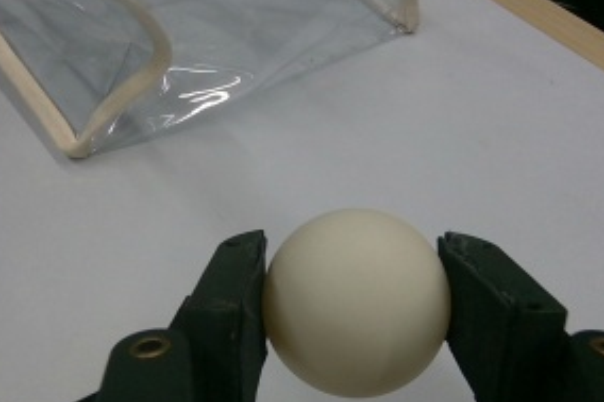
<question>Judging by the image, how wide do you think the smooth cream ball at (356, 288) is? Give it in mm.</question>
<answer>About 33 mm.</answer>
